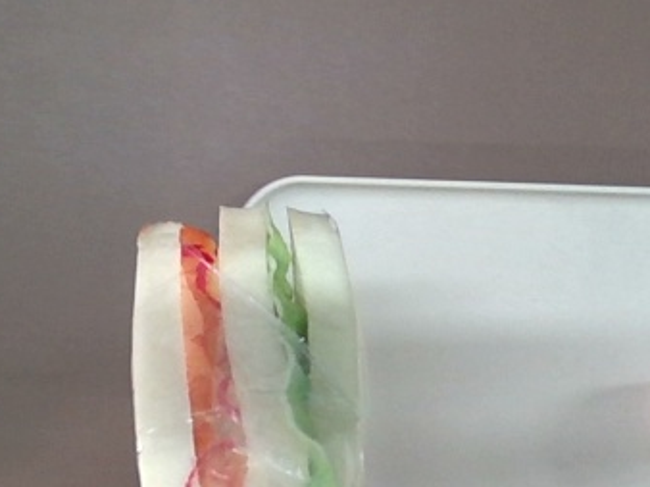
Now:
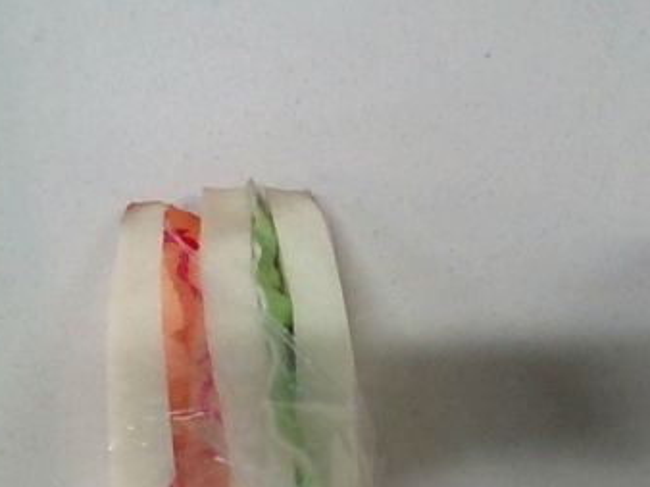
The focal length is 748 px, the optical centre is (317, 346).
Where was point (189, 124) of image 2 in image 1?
[395, 319]
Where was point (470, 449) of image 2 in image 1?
[507, 475]
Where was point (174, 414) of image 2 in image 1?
moved
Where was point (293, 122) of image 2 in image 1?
[443, 322]
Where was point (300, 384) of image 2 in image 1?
moved
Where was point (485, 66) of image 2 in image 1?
[532, 305]
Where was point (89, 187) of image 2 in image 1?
hidden
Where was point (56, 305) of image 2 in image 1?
hidden
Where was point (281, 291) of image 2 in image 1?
moved
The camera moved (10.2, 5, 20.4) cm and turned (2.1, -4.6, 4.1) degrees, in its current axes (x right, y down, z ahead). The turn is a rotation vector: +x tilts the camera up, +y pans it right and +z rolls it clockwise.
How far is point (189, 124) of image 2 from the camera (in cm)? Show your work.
In image 1: (395, 319)
Lens distortion: small
With the camera's turn undone = (395, 319) rotated by (-2.1, 4.6, -4.1) degrees = (455, 339)
Shift in x = 455 - 189 = 266 px
Pixels from centre = 455 - 317 = 138 px
Depth = (focal length * move right - pixels from centre * move ahead) / shift = (748 * 10.2 - 138 * 20.4) / 266 = (7629.6 - 2815.2) / 266 = 4814.4 / 266 = 18.1 cm
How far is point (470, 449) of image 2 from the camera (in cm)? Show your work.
In image 1: (507, 475)
Lens distortion: small
With the camera's turn undone = (507, 475) rotated by (-2.1, 4.6, -4.1) degrees = (584, 490)
Shift in x = 584 - 470 = 114 px
Pixels from centre = 584 - 317 = 267 px
Depth = (focal length * move right - pixels from centre * move ahead) / shift = (748 * 10.2 - 267 * 20.4) / 114 = (7629.6 - 5446.8) / 114 = 2182.8 / 114 = 19.1 cm
